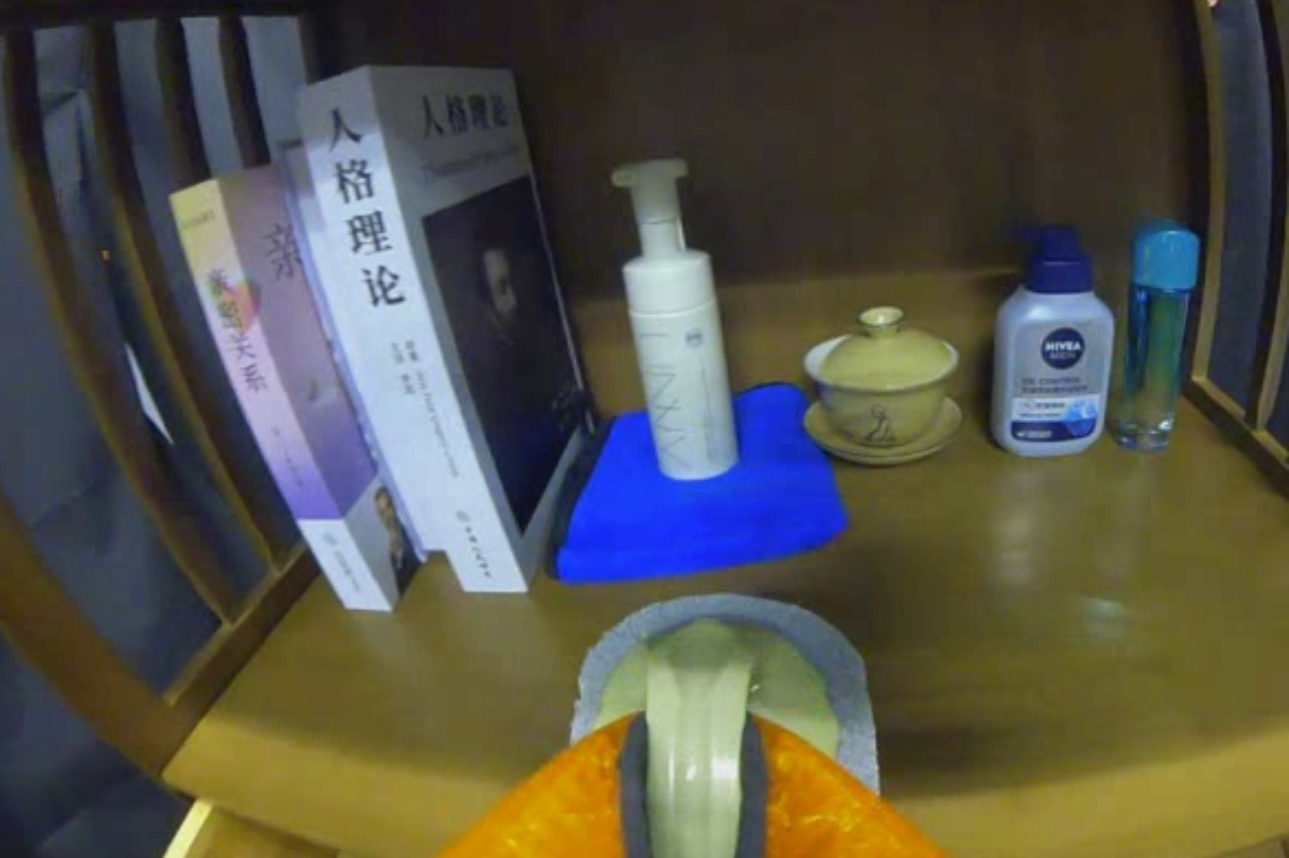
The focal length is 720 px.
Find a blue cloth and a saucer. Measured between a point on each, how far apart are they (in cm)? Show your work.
Blue cloth: at (658, 526), depth ≈ 31.8 cm
Saucer: at (951, 416), depth ≈ 38.1 cm
Offset in the image plane ≈ 16.6 cm
Depth offset = 38.1 - 31.8 = 6.3 cm
Total distance = √(offset in the image plane² + depth offset²) = √(16.6² + 6.3²) = 17.8 cm
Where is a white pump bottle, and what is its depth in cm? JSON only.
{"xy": [667, 273], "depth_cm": 31.9}
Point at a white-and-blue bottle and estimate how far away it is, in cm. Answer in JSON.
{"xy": [1050, 317], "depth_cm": 31.5}
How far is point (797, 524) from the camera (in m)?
0.314
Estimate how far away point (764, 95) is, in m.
0.359
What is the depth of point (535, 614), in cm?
30.5
